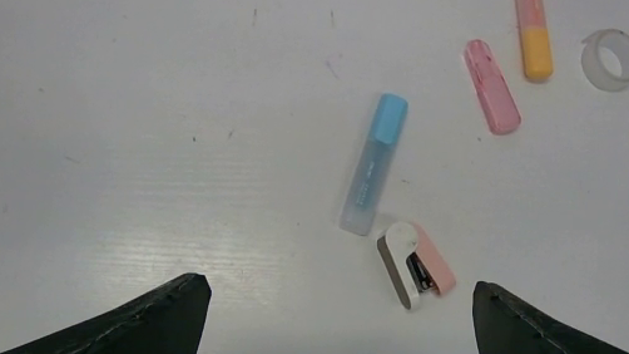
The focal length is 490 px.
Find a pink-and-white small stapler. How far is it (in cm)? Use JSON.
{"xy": [416, 266], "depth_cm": 36.9}
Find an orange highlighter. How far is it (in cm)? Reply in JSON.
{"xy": [536, 53], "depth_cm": 42.5}
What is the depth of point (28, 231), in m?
0.340
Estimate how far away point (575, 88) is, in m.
0.445
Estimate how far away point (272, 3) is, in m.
0.402
